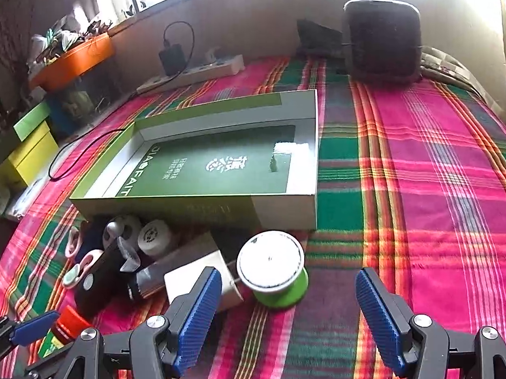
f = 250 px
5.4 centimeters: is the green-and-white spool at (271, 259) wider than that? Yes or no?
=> No.
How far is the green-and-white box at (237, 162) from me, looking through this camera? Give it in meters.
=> 0.226 meters or so.
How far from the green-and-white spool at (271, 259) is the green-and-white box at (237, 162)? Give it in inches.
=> Roughly 5.1 inches.
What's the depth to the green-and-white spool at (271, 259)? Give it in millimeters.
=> Looks like 121 millimeters.
